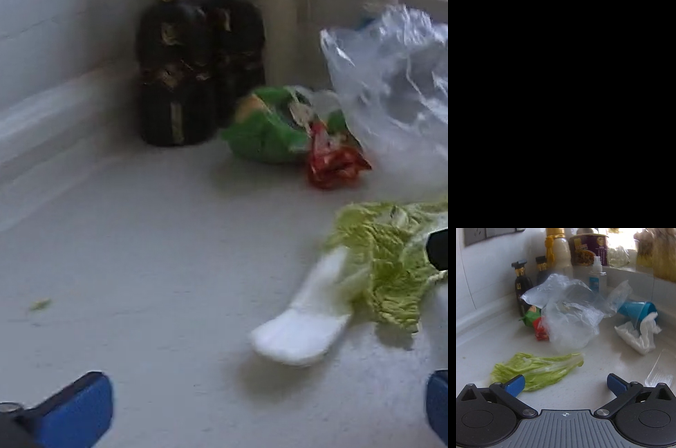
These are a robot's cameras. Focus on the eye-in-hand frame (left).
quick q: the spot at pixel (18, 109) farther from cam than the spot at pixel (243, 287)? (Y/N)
Y
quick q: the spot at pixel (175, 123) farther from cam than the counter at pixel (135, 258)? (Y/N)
Y
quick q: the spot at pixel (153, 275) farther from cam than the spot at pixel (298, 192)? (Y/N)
N
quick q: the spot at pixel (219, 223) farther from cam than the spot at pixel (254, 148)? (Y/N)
N
